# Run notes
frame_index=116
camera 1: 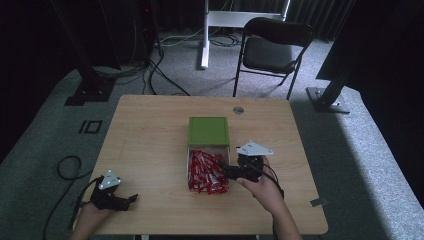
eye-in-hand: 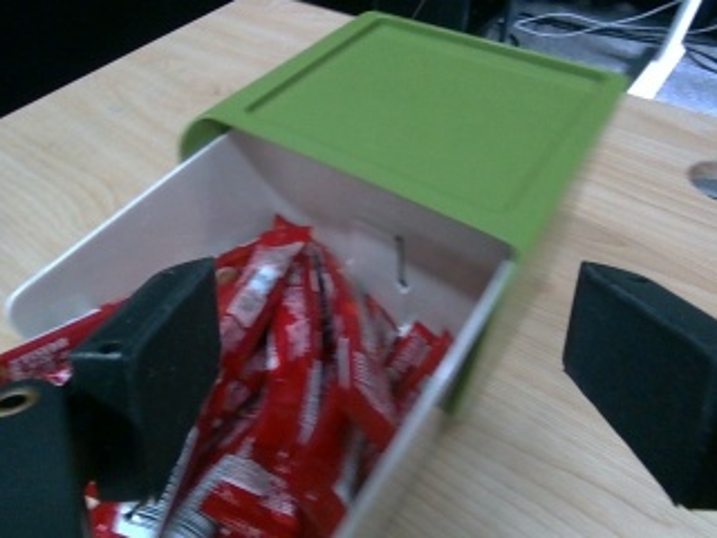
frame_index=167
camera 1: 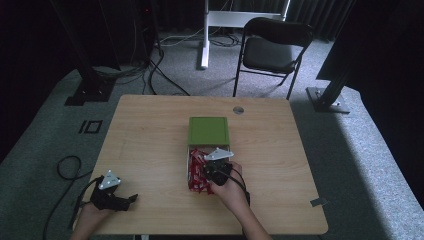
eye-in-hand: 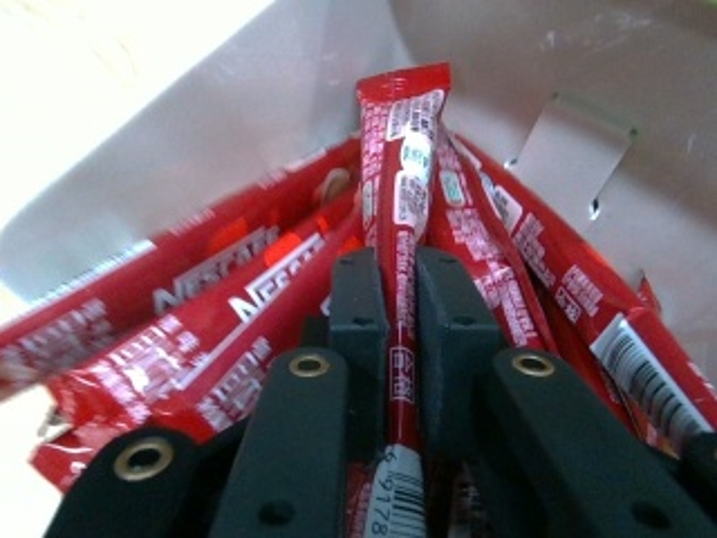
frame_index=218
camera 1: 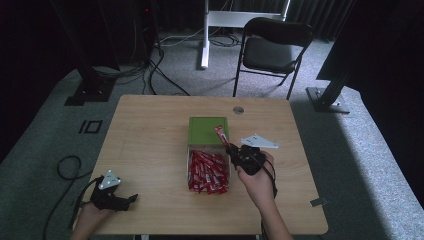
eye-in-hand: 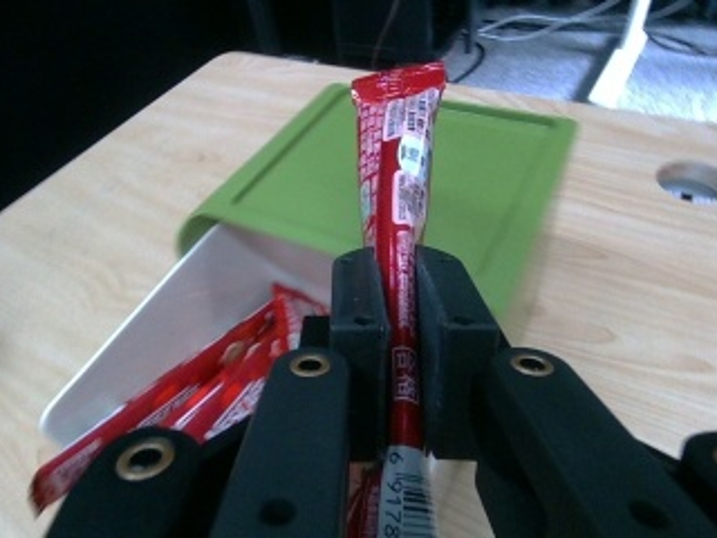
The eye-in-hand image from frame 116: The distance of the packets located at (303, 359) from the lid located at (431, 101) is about 12.1 cm.
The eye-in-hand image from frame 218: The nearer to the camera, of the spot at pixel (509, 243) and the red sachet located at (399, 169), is the red sachet located at (399, 169).
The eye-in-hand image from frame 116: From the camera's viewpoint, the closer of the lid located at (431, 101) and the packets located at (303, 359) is the packets.
